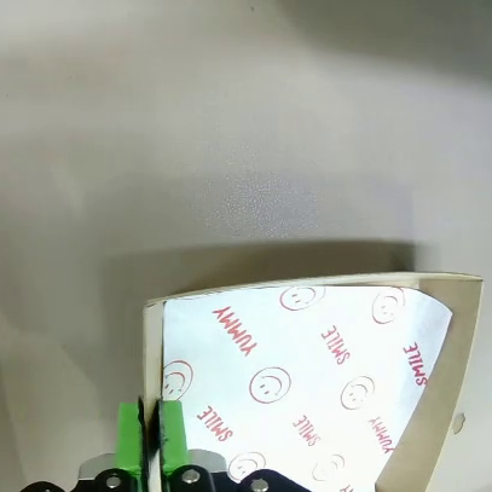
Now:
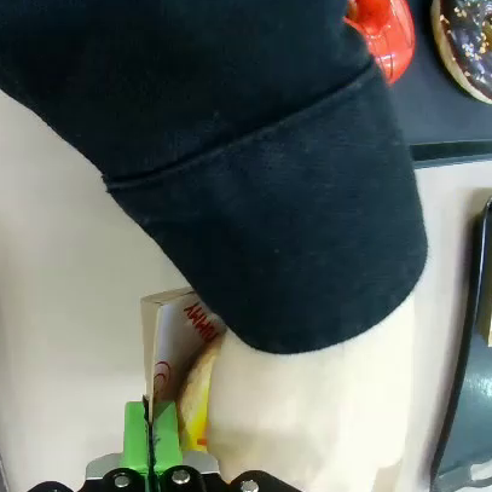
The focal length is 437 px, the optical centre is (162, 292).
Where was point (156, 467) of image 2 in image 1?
on the gripper
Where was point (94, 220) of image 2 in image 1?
[198, 200]
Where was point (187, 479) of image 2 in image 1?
on the gripper
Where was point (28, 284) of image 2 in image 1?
[52, 328]
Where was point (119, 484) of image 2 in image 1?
on the gripper
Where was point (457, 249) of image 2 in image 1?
out of view
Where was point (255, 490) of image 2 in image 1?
on the gripper
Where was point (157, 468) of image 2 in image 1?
on the gripper
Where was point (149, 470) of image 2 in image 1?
on the gripper
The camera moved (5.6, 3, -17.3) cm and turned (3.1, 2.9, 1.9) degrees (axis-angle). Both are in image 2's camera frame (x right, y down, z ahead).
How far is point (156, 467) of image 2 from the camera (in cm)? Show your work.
Same point in image 1: it moves with the camera, so can't triangulate
Depth by eye ≈ 11.1 cm
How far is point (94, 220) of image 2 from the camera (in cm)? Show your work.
Same point in image 1: (198, 200)
Lens distortion: small
Without the rotation = (198, 200) rotated by (-3.1, -2.9, -1.9) degrees = (173, 224)
Parallax in x = 173 - 94 = 79 px
Pixels from centre = 173 - 162 = 11 px
Depth = (focal length × move right - pixels from centre × move ahead) / parallax = (437 × 5.6 - 11 × (-17.3)) / 79 = (2447.2 - (-190.3)) / 79 = 2637.5 / 79 = 33.4 cm
